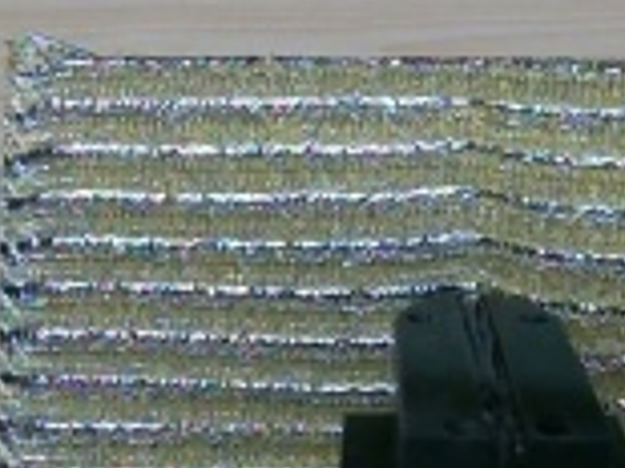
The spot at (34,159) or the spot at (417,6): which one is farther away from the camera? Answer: the spot at (417,6)
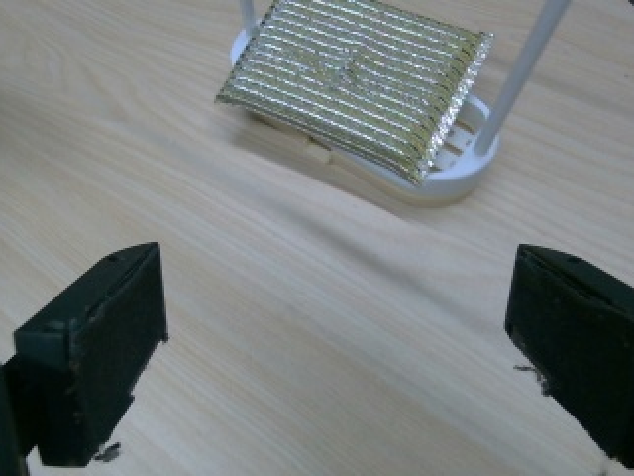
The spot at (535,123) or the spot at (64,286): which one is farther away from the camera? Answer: the spot at (535,123)
